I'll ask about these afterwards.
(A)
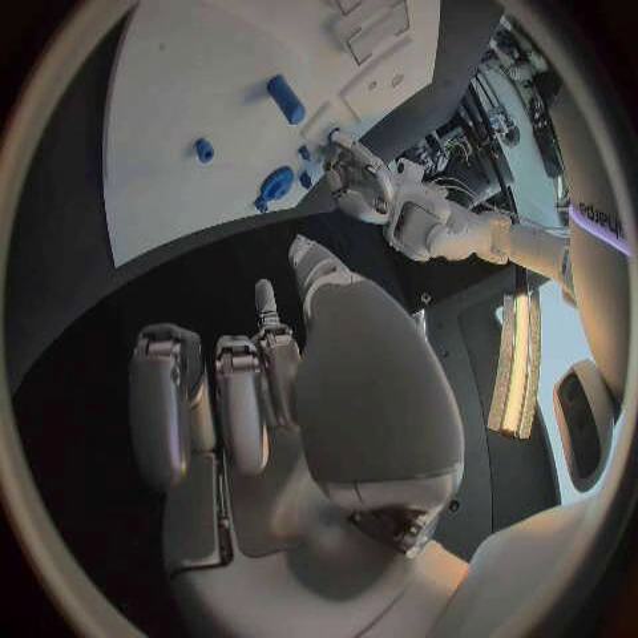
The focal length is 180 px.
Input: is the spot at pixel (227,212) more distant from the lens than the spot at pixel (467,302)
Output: no
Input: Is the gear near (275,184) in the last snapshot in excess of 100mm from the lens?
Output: yes
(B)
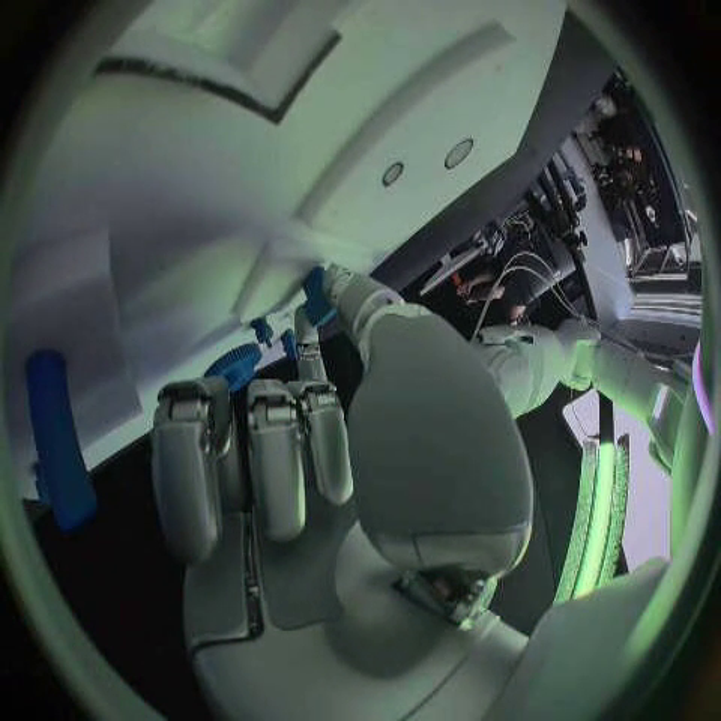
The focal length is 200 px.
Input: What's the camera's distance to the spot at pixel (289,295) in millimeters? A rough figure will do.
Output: about 137mm
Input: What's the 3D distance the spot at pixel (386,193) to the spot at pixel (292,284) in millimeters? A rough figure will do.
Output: about 75mm
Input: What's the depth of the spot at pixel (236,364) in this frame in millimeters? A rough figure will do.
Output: about 163mm
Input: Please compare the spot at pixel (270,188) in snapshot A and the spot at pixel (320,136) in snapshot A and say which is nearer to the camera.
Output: the spot at pixel (320,136) in snapshot A
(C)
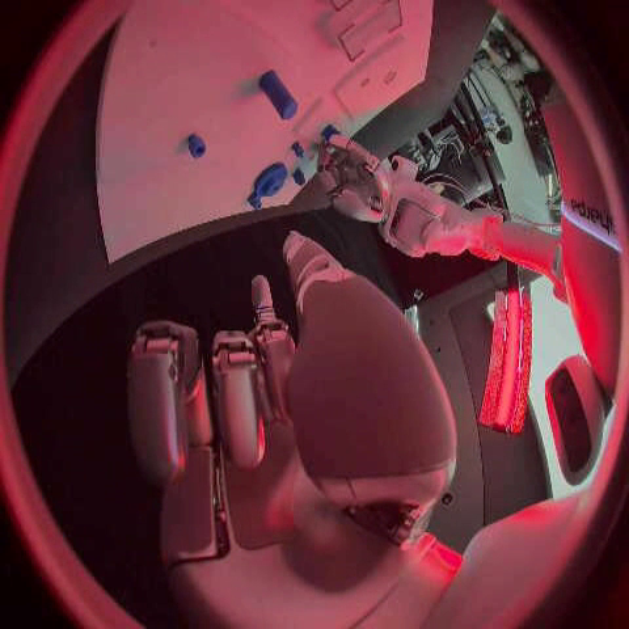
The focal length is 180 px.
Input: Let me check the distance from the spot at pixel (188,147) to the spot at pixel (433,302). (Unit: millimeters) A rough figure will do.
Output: about 2735mm
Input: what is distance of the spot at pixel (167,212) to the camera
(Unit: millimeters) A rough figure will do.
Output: about 155mm
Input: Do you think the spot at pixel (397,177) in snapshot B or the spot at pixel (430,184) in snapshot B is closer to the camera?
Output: the spot at pixel (397,177) in snapshot B
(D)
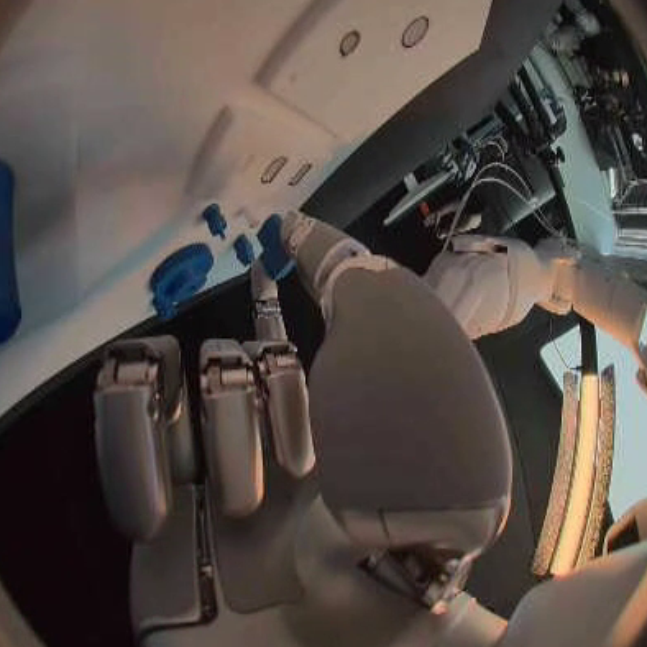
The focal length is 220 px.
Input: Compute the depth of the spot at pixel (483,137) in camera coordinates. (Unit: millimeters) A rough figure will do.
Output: about 826mm
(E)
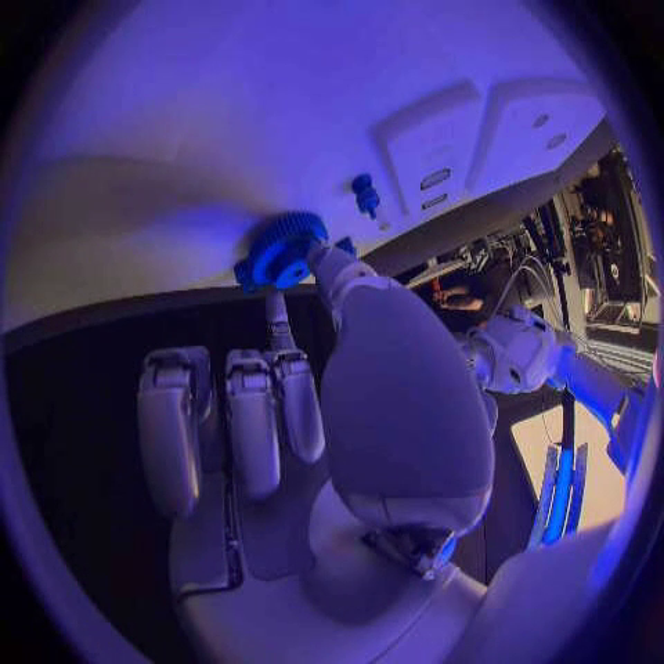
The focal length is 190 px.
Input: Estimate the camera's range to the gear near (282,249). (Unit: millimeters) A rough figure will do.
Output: about 116mm
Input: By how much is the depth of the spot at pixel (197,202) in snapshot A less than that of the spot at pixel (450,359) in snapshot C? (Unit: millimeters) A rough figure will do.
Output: 1299mm
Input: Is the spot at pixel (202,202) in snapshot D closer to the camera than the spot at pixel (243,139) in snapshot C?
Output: yes
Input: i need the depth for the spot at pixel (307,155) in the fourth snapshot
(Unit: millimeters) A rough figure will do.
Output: about 157mm
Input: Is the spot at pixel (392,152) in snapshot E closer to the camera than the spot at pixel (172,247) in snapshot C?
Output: yes
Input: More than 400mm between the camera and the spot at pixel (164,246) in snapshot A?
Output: no
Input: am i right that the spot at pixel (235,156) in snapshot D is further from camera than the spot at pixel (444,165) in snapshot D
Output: no
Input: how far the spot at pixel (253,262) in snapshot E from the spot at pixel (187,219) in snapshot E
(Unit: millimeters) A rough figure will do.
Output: about 52mm
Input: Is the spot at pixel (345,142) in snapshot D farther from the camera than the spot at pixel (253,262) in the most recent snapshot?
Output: yes
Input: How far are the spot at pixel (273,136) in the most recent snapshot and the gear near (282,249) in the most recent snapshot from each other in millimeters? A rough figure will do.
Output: about 65mm
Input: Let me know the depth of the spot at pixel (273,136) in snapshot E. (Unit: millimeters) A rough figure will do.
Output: about 53mm
